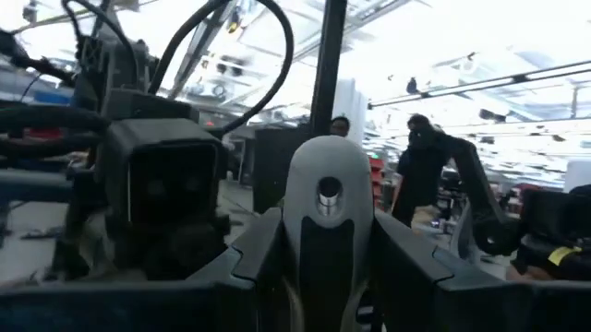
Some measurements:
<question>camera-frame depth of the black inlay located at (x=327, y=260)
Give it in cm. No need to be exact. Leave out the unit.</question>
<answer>9</answer>
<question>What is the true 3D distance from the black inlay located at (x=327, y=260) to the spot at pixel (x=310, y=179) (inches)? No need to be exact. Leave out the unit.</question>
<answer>1</answer>
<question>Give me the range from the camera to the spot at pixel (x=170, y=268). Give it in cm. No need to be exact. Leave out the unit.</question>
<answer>15</answer>
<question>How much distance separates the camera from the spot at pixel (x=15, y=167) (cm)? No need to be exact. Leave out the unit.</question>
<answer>84</answer>
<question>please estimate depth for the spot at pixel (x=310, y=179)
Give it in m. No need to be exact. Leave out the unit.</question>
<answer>0.08</answer>
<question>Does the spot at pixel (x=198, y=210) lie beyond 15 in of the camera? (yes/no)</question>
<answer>No.</answer>
